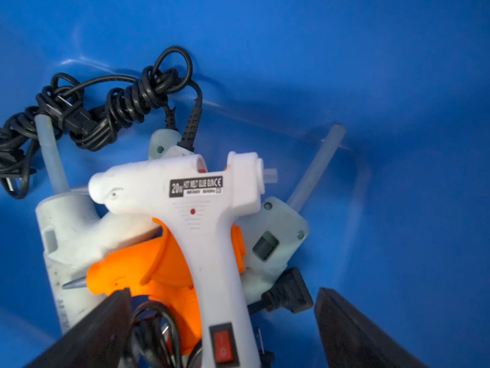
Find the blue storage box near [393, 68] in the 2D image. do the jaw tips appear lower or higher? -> lower
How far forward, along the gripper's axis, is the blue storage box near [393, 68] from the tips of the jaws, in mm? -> around 65 mm
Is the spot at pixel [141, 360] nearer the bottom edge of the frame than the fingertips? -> yes
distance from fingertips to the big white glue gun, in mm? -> around 47 mm
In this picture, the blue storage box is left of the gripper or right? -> right
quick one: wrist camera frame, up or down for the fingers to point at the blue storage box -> up
